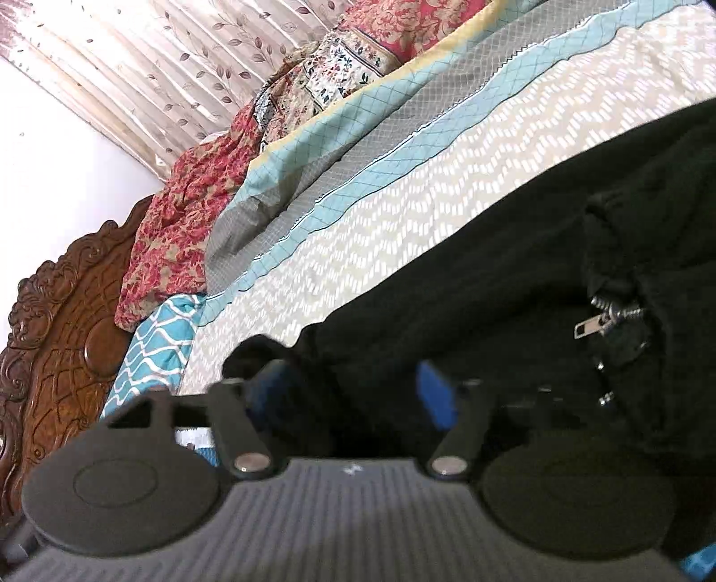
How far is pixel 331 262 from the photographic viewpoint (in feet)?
1.43

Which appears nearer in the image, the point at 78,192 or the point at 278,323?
the point at 278,323

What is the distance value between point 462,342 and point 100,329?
1158 mm

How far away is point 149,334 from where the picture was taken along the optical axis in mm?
840

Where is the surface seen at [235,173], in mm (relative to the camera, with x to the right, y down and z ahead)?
(-352, -358, 951)

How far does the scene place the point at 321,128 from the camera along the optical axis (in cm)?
59.8

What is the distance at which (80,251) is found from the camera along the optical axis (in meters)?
0.94

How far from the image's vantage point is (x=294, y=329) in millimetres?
403

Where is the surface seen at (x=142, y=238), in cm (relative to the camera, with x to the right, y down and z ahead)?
(-78.2, -19.0, 108.1)

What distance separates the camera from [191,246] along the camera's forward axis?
0.93 meters

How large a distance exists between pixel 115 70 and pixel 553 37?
166.6 cm

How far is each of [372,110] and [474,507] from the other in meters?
0.61

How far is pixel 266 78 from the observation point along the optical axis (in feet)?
3.69

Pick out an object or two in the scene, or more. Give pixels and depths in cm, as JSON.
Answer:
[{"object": "bed", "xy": [448, 179], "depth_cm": 34.3}]

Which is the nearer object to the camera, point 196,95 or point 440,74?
point 440,74

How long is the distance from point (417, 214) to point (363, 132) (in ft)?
0.99

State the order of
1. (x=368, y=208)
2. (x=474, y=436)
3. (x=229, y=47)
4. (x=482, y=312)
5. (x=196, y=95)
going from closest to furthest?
(x=474, y=436), (x=482, y=312), (x=368, y=208), (x=229, y=47), (x=196, y=95)

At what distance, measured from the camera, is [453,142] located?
374 mm
